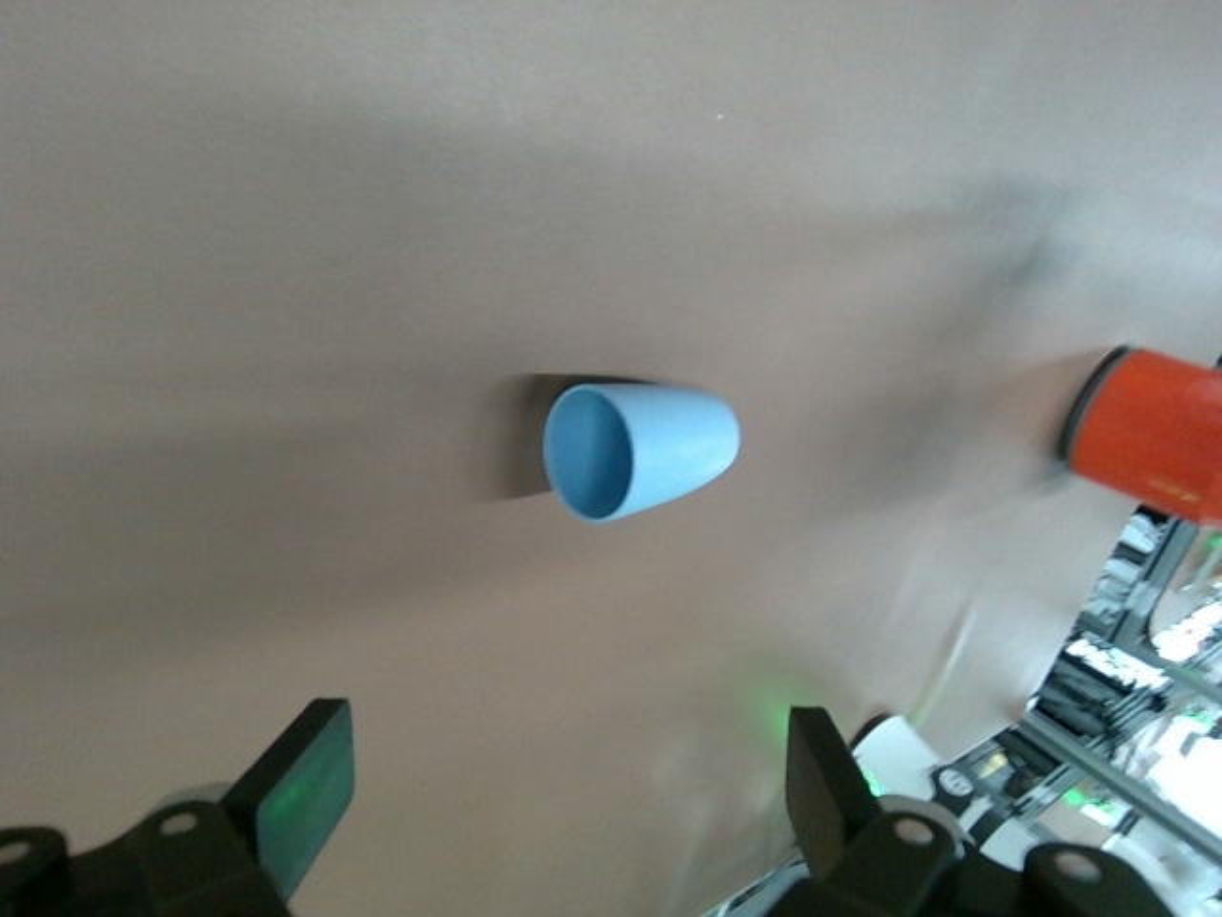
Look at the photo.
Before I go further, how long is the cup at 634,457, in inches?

4.8in.

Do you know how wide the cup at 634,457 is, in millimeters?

72mm.

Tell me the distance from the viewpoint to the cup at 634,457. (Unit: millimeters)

395mm.

